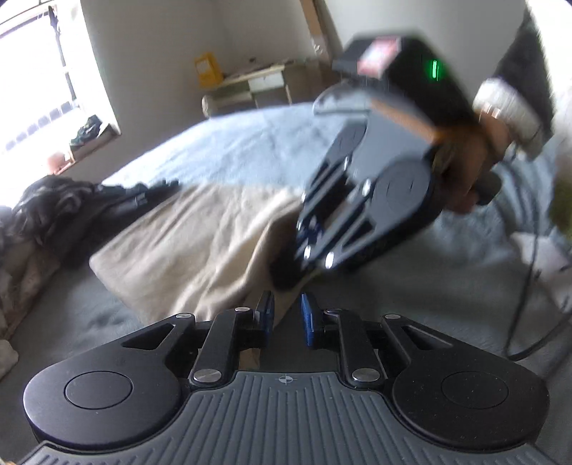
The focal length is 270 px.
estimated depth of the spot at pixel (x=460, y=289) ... 19.2 cm
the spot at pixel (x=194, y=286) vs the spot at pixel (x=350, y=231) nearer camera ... the spot at pixel (x=350, y=231)
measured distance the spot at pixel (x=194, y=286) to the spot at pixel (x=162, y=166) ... 66.3 cm
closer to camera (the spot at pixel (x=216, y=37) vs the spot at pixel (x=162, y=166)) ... the spot at pixel (x=162, y=166)
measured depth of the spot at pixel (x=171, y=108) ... 172.6 cm
